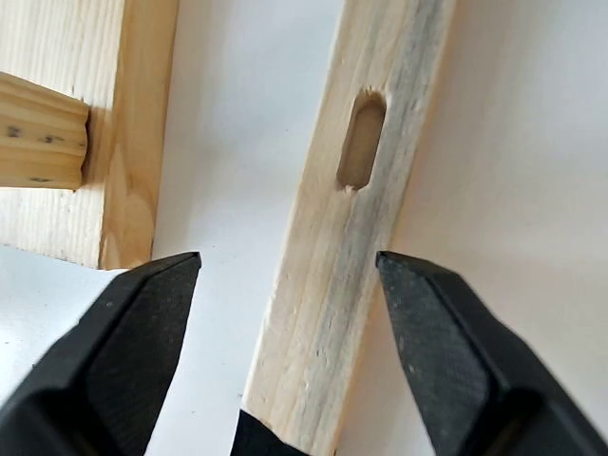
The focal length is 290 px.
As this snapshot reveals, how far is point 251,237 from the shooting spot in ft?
0.422

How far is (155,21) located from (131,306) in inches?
5.20

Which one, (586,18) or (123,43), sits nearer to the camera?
(586,18)

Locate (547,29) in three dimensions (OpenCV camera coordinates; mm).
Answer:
(83, -70, 92)

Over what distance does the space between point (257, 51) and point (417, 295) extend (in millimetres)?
119

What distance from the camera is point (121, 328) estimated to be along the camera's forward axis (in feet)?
0.197

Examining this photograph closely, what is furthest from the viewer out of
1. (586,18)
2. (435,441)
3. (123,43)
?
(123,43)

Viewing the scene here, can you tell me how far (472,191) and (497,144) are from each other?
0.67 inches

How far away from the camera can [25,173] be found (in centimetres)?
10.0

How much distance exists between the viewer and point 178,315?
87 mm

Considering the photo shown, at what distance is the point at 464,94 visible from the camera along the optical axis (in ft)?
0.331

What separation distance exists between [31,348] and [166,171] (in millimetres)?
147

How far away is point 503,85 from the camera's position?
97 mm

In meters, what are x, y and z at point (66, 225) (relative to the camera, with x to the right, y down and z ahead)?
(-0.100, -0.008, 0.126)

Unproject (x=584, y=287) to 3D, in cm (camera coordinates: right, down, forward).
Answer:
(9.2, 1.4, 9.1)

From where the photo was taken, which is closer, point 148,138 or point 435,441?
point 435,441

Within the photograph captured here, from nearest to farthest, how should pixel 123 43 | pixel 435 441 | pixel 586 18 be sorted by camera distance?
pixel 435 441 < pixel 586 18 < pixel 123 43

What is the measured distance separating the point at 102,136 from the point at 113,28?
44mm

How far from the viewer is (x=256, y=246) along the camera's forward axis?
128 millimetres

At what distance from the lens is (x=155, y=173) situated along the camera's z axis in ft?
0.459

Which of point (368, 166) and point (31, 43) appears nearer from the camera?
point (368, 166)

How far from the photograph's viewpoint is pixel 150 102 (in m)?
0.132

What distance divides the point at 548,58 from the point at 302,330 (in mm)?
125
